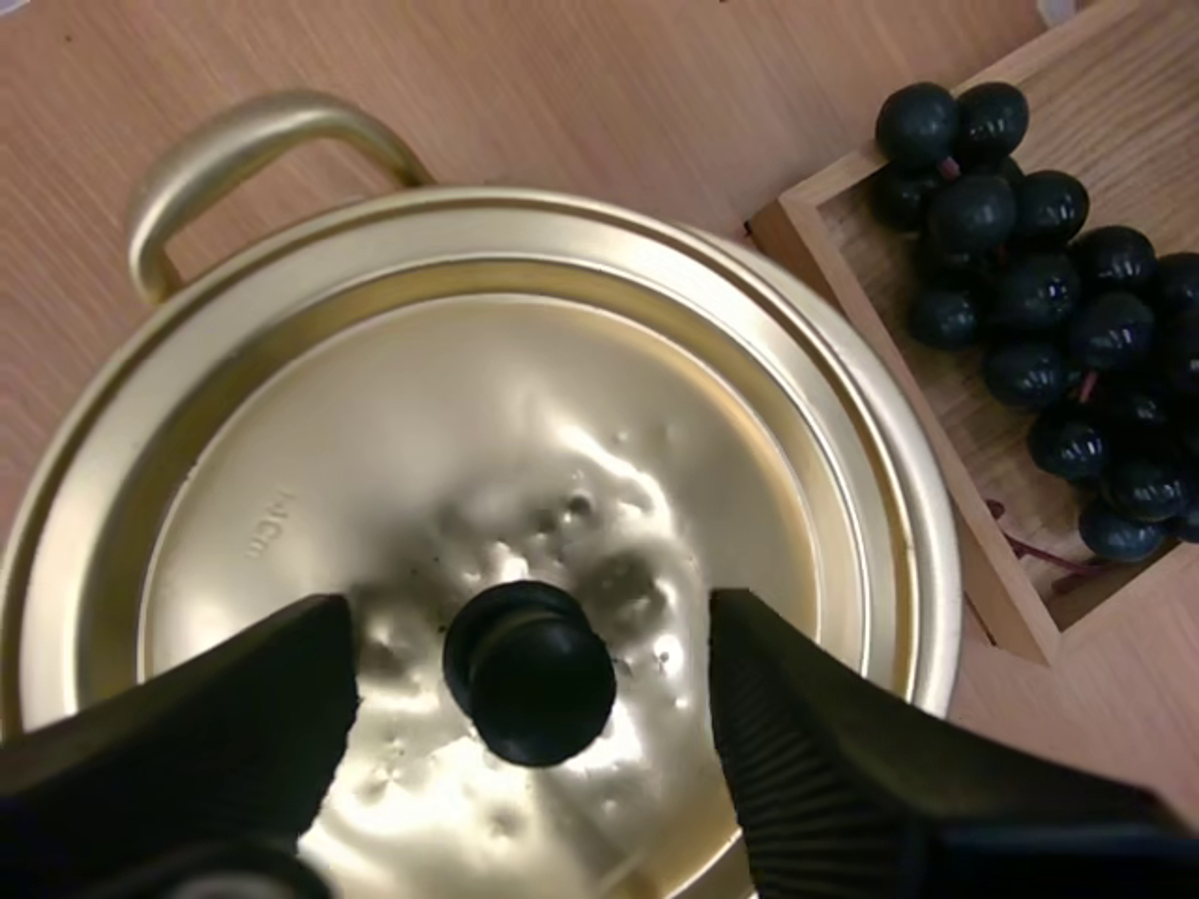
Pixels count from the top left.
**Quick check: is the black knob too wide for fingers that open to 4cm? Format: JSON**
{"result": false}

**relative to the black knob, is the lid down or up in the photo
Format: JSON**
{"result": "up"}

